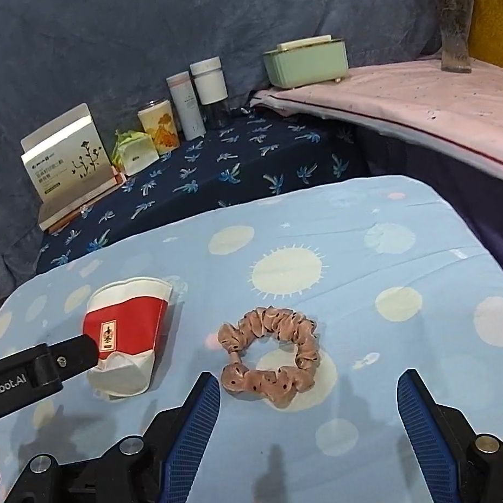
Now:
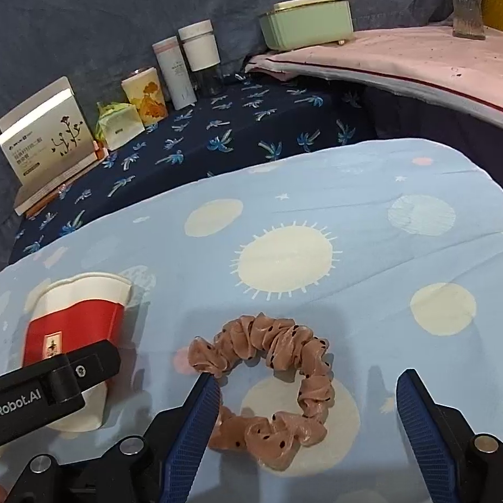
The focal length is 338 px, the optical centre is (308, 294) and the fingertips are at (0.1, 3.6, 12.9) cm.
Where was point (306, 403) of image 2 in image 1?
[301, 361]
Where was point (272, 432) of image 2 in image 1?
[278, 379]
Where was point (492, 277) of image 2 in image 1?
[439, 282]
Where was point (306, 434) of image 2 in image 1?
[300, 382]
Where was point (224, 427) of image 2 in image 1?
[245, 377]
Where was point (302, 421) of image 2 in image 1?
[298, 373]
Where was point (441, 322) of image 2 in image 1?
[396, 313]
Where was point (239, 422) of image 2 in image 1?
[256, 373]
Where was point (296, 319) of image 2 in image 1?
[295, 309]
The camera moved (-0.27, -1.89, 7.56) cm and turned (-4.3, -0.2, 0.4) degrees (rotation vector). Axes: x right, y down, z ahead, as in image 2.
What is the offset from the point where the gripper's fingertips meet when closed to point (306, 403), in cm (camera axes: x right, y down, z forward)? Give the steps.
In image 1: (301, 361)
Lens distortion: small
With the camera's turn undone = (301, 361) rotated by (4.3, 0.2, -0.4) degrees = (303, 335)
Disparity in y = 335 - 403 = -68 px
Pixels from centre = 335 - 294 = 41 px
Depth = (focal length * move down - pixels from centre * move ahead) / disparity = (338 * (-1.89) - 41 * 7.56) / (-68) = (-638.82 - 309.96) / (-68) = -948.78 / (-68) = 14.0 cm
Right of the camera ~ -0.1 cm
Down from the camera ~ 4.7 cm
Offset = (right, down, depth) - fingertips = (-0.1, 4.7, 14.0) - (0.1, 3.6, 12.9) = (-0.2, 1.1, 1.1) cm
Between the fingers? maybe
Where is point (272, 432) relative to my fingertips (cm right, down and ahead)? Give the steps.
In image 1: (278, 379)
Lens distortion: too large to triangulate
Estimated depth ~ 12.9 cm
Right of the camera ~ -1.5 cm
Down from the camera ~ 5.6 cm
Offset = (right, down, depth) - fingertips = (-1.5, 5.6, 12.9) - (0.1, 3.6, 12.9) = (-1.6, 2.0, 0.0) cm
Between the fingers? no
